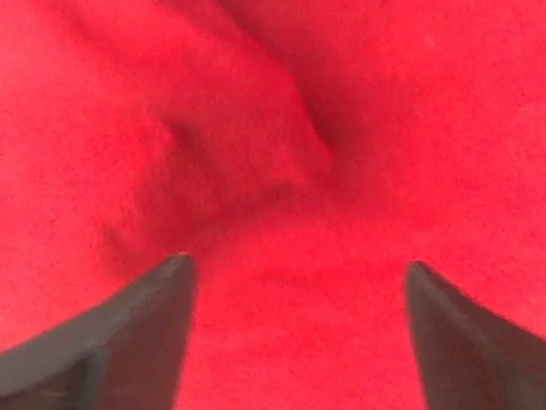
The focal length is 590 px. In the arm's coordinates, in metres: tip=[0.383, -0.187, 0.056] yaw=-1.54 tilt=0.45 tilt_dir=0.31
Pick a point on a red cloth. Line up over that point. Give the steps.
Red cloth: pixel (498, 63)
Spot straight below the gripper: (311, 205)
Offset right in the image ~ 0.049 m
Offset up in the image ~ 0.046 m
Image right, in the arm's axes = (cos(yaw), sin(yaw)) = (cos(-1.54), sin(-1.54)) = (0.031, -1.000)
Image up, in the arm's axes = (-sin(yaw), cos(yaw)) = (1.000, 0.031)
Move = offset right * image right + offset up * image up = 0.049 * (0.031, -1.000) + 0.046 * (1.000, 0.031) = (0.048, -0.048) m
Target = tip + move = (0.383, -0.187) + (0.048, -0.048) = (0.431, -0.235) m
Length of the move = sqrt(0.048**2 + (-0.048)**2) = 0.068 m
Lined up before the move (within 0.02 m)? 0.068 >= 0.02, so no
